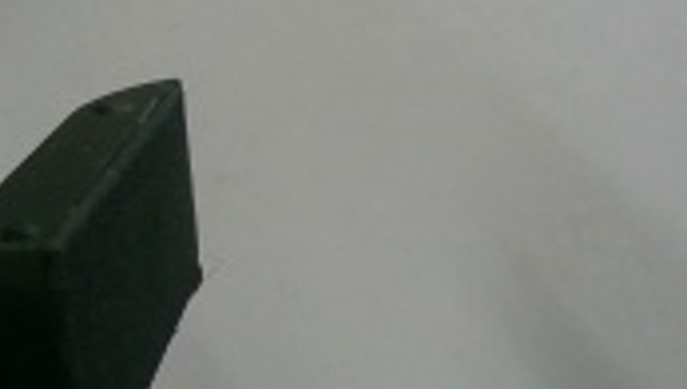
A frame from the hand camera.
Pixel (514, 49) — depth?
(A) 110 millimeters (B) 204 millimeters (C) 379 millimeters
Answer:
(B)
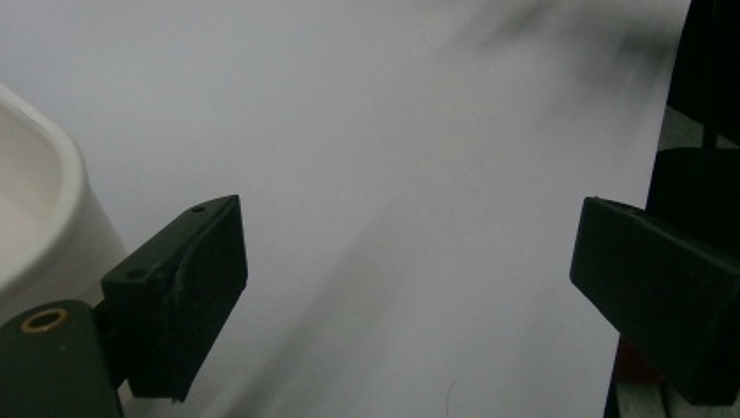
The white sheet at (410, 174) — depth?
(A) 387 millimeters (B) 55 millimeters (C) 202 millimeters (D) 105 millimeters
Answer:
(C)
